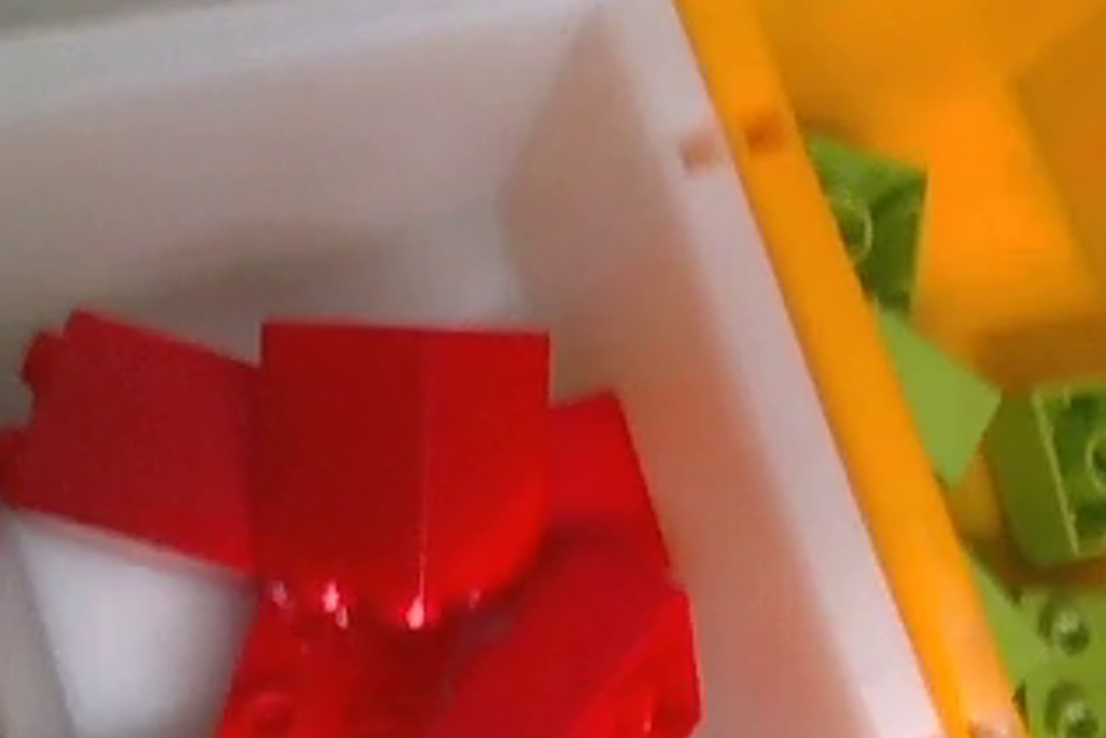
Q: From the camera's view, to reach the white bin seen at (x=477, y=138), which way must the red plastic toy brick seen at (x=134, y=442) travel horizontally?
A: right
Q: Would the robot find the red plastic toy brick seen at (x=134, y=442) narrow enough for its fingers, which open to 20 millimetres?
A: nope
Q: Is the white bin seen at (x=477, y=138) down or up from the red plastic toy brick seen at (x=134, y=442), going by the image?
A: up
